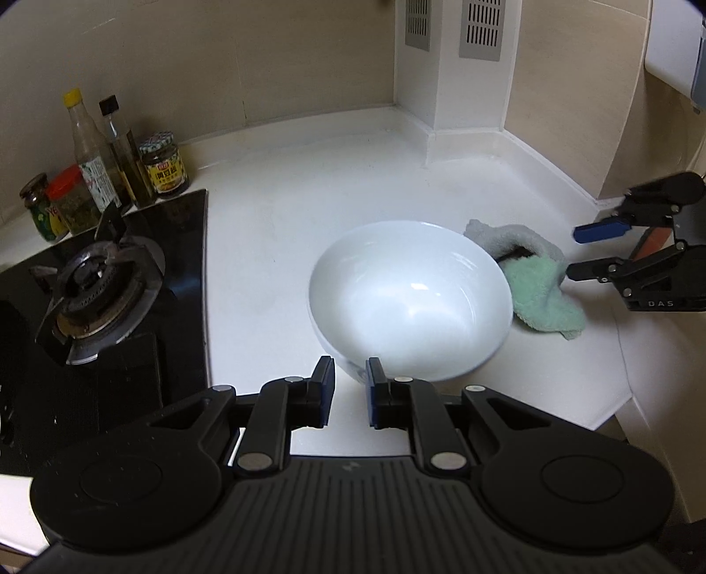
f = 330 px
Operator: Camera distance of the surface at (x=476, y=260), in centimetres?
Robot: 27.4 centimetres
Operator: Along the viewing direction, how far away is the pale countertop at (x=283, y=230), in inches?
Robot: 15.3 inches
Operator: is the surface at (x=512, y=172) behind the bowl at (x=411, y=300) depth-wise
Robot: Yes
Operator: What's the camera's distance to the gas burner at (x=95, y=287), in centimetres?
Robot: 27.3 centimetres
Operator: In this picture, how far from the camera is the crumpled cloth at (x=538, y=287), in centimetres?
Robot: 27.0 centimetres
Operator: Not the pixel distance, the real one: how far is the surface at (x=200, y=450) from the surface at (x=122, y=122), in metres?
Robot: 0.508 metres
